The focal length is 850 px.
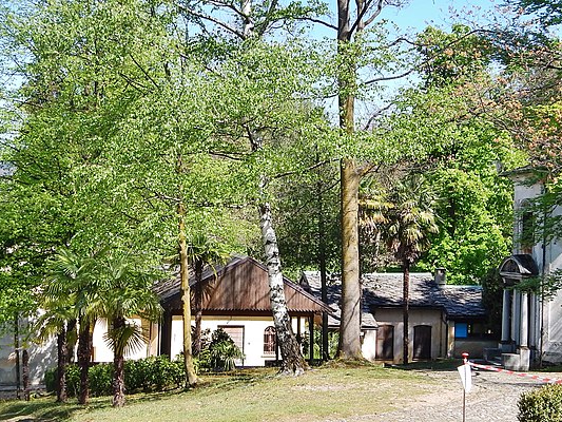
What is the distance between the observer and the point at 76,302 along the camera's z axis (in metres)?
20.3

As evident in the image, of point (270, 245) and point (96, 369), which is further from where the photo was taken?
point (96, 369)

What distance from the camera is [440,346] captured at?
42.5m

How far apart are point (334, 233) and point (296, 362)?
658 inches

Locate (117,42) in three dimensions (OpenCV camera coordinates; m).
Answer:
(-3.87, -3.98, 20.12)

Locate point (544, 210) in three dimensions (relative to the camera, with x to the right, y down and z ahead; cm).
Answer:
(729, -1, 2376)

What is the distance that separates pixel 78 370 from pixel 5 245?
4.46 m

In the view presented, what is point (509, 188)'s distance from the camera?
49171 mm

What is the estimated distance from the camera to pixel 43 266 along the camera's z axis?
24.3m

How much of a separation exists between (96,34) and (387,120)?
23.6 ft

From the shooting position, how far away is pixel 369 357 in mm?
40977

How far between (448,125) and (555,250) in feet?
43.3

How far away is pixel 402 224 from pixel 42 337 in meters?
21.2

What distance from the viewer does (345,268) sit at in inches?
880

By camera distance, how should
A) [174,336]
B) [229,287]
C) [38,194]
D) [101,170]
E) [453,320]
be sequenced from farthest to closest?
[453,320], [174,336], [229,287], [38,194], [101,170]

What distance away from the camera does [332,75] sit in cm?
1970

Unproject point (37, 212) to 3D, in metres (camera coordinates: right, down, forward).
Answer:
(-6.70, 0.04, 23.34)

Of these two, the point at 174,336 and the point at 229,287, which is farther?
the point at 174,336

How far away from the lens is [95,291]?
2027 cm

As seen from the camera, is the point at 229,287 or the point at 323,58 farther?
the point at 229,287

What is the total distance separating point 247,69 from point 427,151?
4932 millimetres

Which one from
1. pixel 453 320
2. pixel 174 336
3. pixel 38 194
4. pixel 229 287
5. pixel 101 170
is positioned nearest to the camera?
pixel 101 170

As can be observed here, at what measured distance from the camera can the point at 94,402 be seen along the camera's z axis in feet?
73.9
